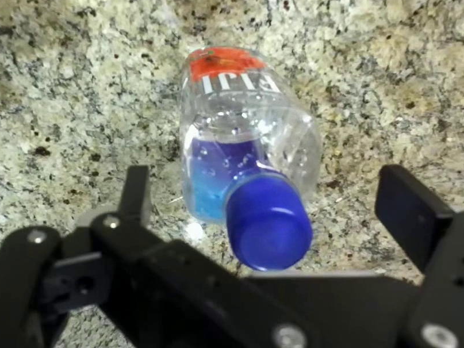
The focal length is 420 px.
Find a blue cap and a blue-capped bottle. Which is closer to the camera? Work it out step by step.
Blue cap: at (268, 223), depth ~ 14.6 cm
Blue-capped bottle: at (250, 138), depth ~ 18.4 cm
Depths: 14.6 < 18.4
Closer to the camera: blue cap
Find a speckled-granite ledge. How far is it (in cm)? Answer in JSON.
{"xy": [7, 105], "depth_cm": 31.5}
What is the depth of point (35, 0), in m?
0.284
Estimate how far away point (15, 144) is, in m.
0.329
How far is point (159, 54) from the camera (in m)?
0.302
